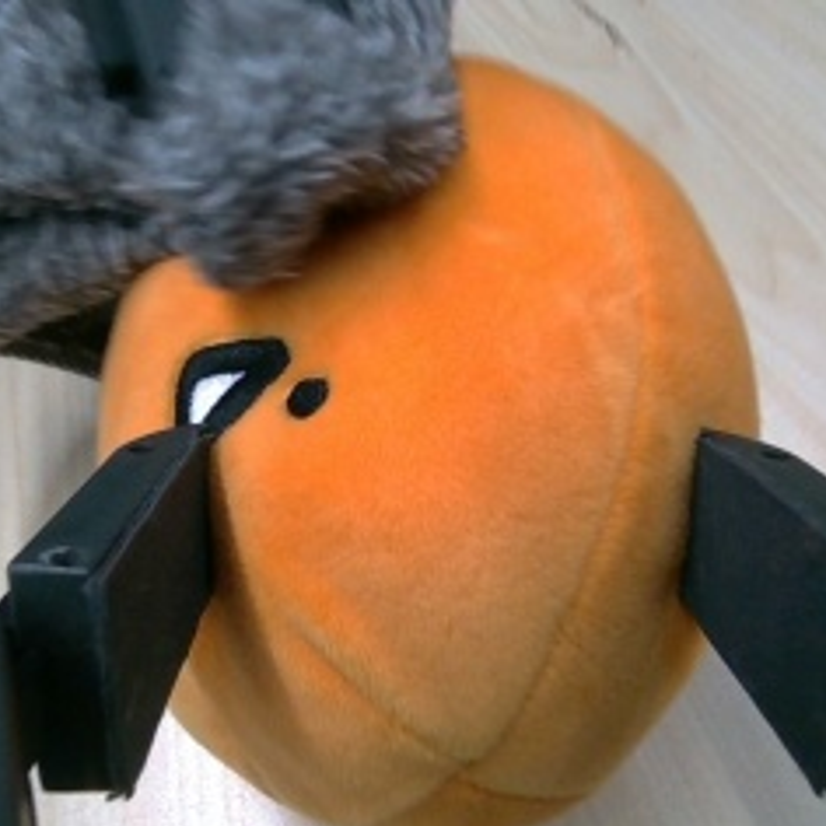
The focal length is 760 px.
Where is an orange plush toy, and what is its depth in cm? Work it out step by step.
Position in the image: (467, 386)
Edges: (305, 270), (625, 750)
Size in the image = √((625 - 305)² + (750 - 270)²) = 577 px
Physical size ≈ 7.5 cm
Depth = focal length × physical size / size in the image = 760 × 7.5 / 577 = 9.9 cm
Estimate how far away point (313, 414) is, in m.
0.098
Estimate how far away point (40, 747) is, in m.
0.067
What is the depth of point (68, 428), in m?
0.220
